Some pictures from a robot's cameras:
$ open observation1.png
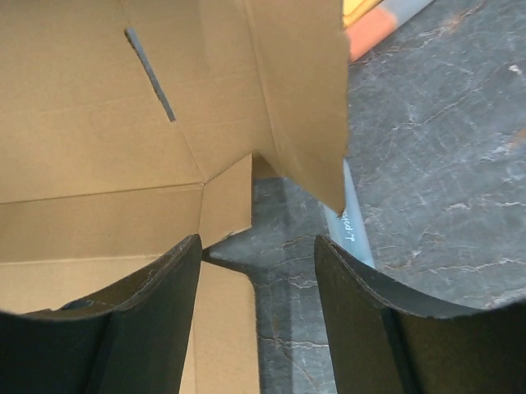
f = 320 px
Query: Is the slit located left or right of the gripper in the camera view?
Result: Left
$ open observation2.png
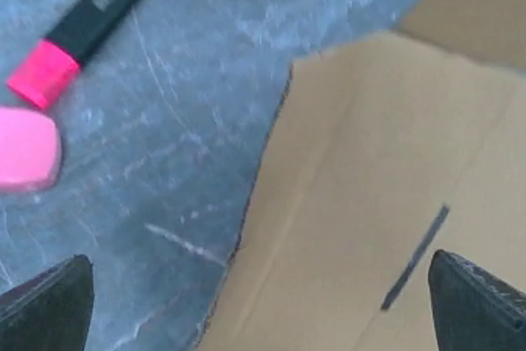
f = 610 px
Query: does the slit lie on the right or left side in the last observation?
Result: Right
